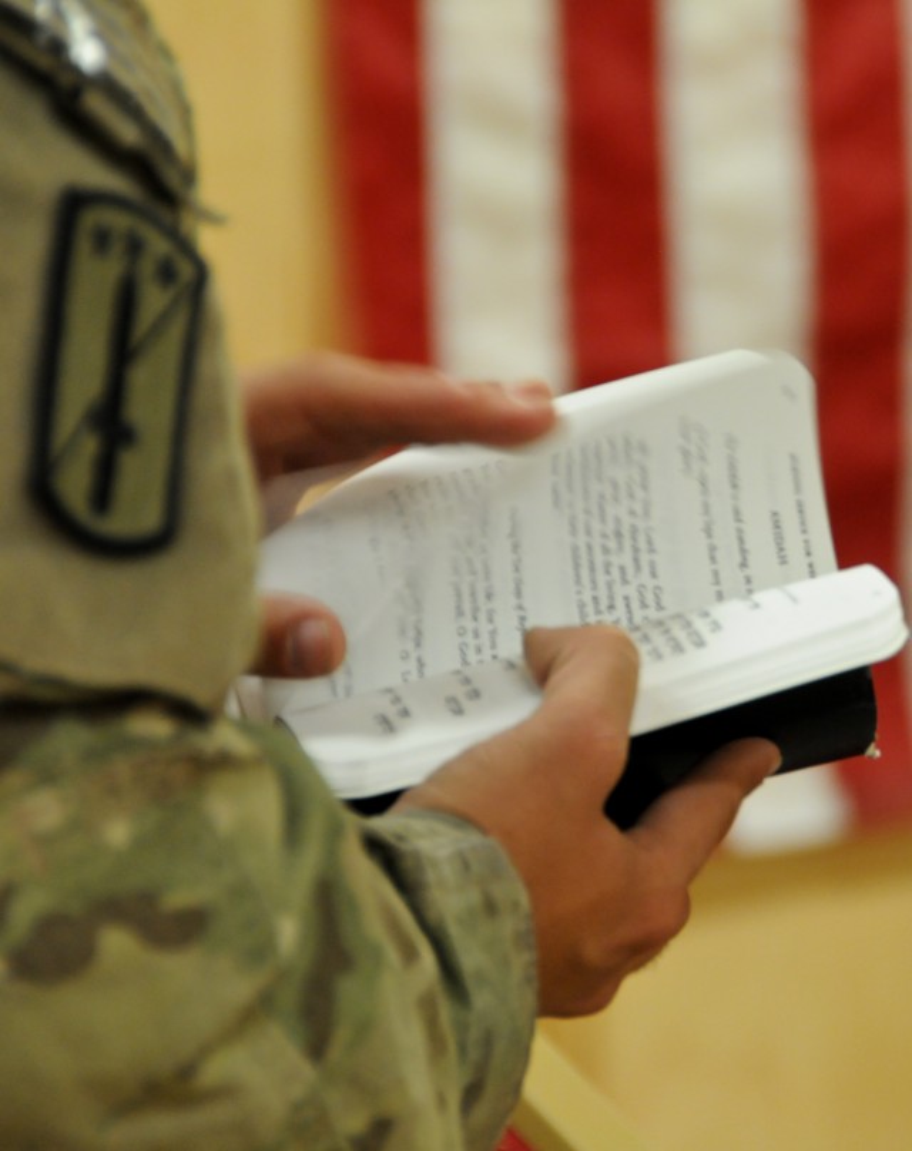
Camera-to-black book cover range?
Relative to the camera, the black book cover sits at a depth of 486mm.
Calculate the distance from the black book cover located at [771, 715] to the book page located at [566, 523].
Taking depth into account, the black book cover located at [771, 715] and the book page located at [566, 523] are 85mm apart.
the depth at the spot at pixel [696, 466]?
From the viewpoint of this photo, the spot at pixel [696, 466] is 529mm away.
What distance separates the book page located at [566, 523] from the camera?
The distance from the camera to the book page located at [566, 523] is 530mm.
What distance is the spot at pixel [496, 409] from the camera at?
The spot at pixel [496, 409] has a depth from the camera of 525mm.
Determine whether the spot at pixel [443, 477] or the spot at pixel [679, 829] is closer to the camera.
Out of the spot at pixel [443, 477] and the spot at pixel [679, 829], closest to the camera is the spot at pixel [679, 829].
